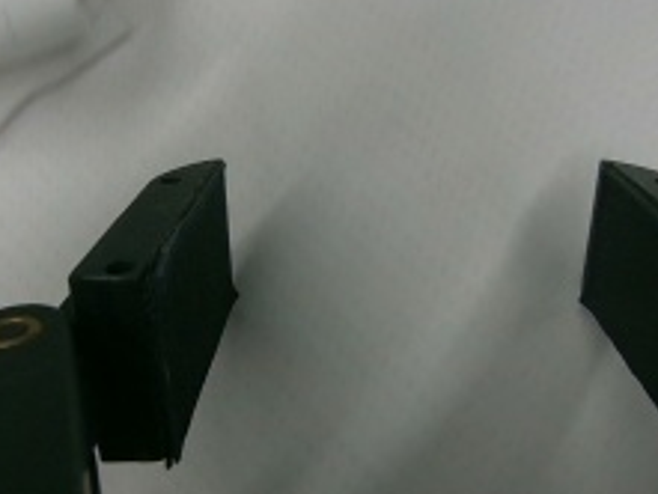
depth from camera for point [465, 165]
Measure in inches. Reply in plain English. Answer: Point [465, 165] is at a depth of 5.5in.
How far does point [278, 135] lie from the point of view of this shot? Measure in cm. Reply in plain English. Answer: The distance between the lens and point [278, 135] is 14.4cm.
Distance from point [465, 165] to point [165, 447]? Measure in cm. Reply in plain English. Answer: The segment joining point [165, 447] and point [465, 165] has a length of 8.7cm.
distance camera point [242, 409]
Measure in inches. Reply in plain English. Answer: Point [242, 409] is at a depth of 5.3in.
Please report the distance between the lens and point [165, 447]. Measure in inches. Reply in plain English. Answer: Point [165, 447] has a depth from the camera of 3.2in.
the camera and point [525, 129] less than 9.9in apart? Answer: yes
